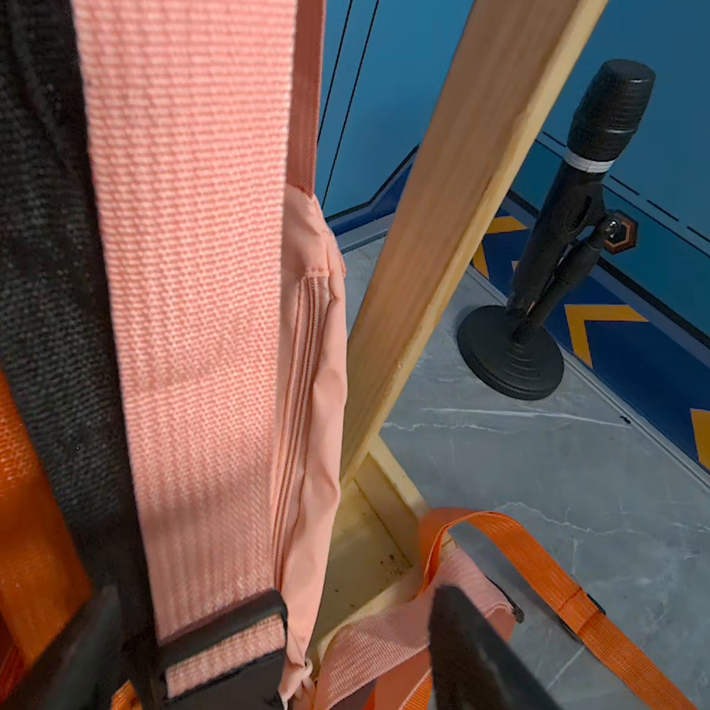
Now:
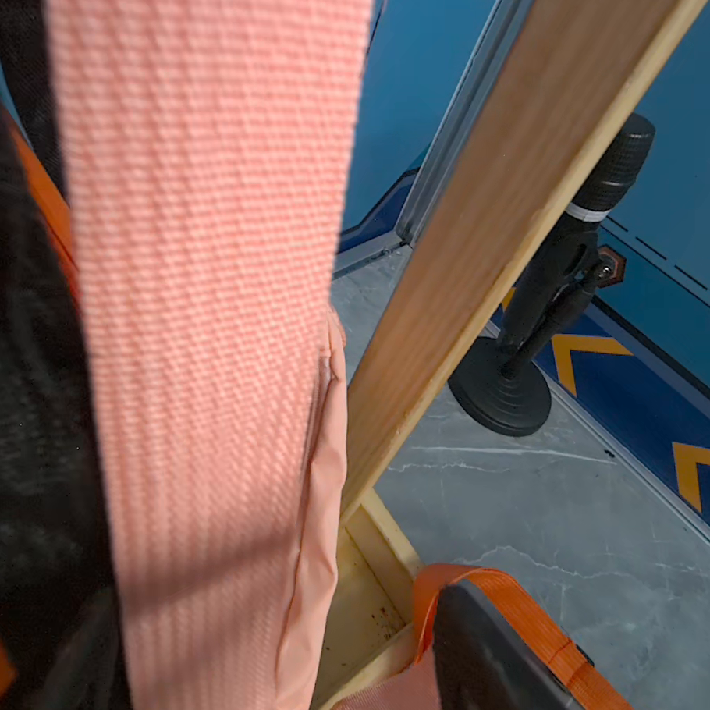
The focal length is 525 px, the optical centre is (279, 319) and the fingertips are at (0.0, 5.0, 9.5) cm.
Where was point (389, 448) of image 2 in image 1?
[393, 385]
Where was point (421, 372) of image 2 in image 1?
[418, 301]
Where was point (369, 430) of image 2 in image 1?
[373, 366]
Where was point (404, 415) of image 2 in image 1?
[405, 347]
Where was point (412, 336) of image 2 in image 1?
[407, 268]
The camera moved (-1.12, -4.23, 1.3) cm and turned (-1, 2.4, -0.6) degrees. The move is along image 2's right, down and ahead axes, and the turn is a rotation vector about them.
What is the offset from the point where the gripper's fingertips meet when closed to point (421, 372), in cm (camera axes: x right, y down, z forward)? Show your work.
Match in image 1: (418, 301)
Lens distortion: small
With the camera's turn undone = (418, 301) rotated by (1, -2.4, 0.6) degrees = (395, 293)
Shift in y = 293 - 372 = -79 px
Pixels from centre = 293 - 319 = -26 px
Depth = (focal length * move down - pixels from centre * move ahead) / shift = (525 * (-4.23) - (-26) * 1.3) / (-79) = (-2220.75 - (-33.8)) / (-79) = -2186.95 / (-79) = 27.7 cm
Right of the camera ~ 7.5 cm
Down from the camera ~ 2.6 cm
Offset = (right, down, depth) - fingertips = (7.5, 2.6, 27.7) - (0.0, 5.0, 9.5) = (7.5, -2.4, 18.2) cm
If I closed now, would that point be between the fingertips? no
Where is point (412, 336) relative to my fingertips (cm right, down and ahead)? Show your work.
Match in image 1: (407, 268)
Lens distortion: small
With the camera's turn undone = (407, 268) rotated by (1, -2.4, 0.6) degrees = (385, 260)
Shift in y = 260 - 336 = -76 px
Pixels from centre = 260 - 319 = -59 px
Depth = (focal length * move down - pixels from centre * move ahead) / shift = (525 * (-4.23) - (-59) * 1.3) / (-76) = (-2220.75 - (-76.7)) / (-76) = -2144.05 / (-76) = 28.2 cm
Right of the camera = (x - centre x) * depth / focal length = (412 - 279) * 28.2 / 525 = 7.1 cm
Down from the camera = (y - centre y) * depth / focal length = (336 - 319) * 28.2 / 525 = 0.9 cm
Offset = (right, down, depth) - fingertips = (7.1, 0.9, 28.2) - (0.0, 5.0, 9.5) = (7.1, -4.1, 18.7) cm
If I closed now, would that point be between the fingertips? no
